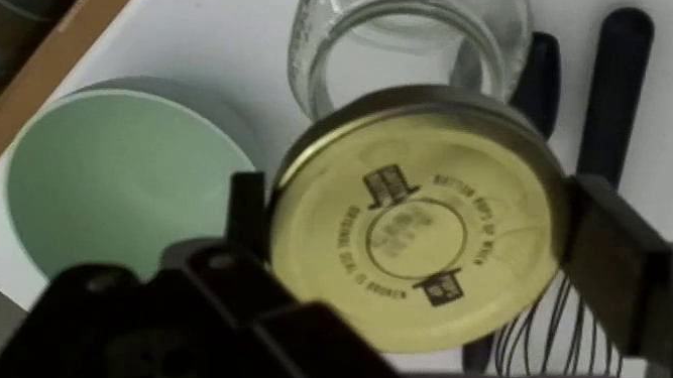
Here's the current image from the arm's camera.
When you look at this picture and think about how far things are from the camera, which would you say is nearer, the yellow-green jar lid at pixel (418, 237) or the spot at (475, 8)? the yellow-green jar lid at pixel (418, 237)
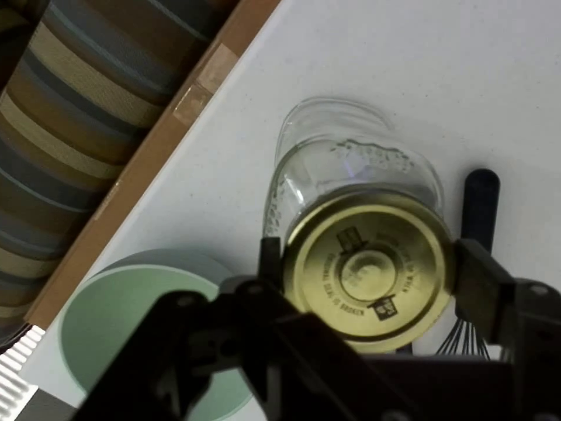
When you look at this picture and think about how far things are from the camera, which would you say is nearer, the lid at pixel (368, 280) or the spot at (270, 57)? the lid at pixel (368, 280)
